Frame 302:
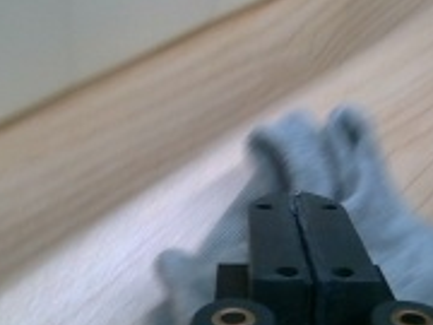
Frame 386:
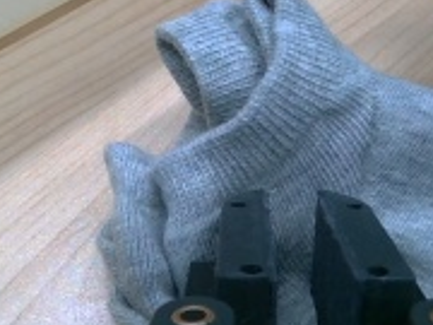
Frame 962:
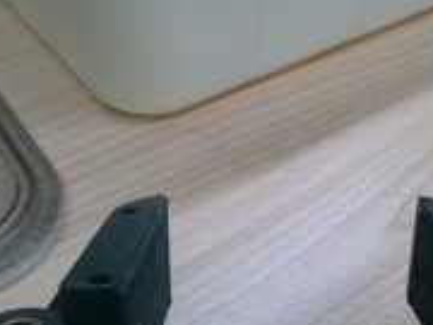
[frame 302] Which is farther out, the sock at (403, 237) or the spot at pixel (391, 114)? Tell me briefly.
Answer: The spot at pixel (391, 114).
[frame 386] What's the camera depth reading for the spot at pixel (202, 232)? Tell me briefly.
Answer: Roughly 9.9 centimetres from the viewpoint.
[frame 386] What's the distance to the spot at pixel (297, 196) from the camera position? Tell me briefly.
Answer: It's 10.3 centimetres away.
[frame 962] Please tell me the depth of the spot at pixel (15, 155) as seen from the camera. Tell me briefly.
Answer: About 17.6 centimetres.
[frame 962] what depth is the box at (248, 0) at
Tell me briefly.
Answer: Approximately 18.2 centimetres.
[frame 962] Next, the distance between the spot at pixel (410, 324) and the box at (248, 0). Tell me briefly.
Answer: It comes to 11.6 centimetres.
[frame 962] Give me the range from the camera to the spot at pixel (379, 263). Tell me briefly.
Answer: Looks like 15.1 centimetres.
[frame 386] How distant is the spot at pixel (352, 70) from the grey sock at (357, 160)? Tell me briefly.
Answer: Around 1.7 centimetres.
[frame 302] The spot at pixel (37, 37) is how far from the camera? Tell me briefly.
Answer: Around 13.4 centimetres.
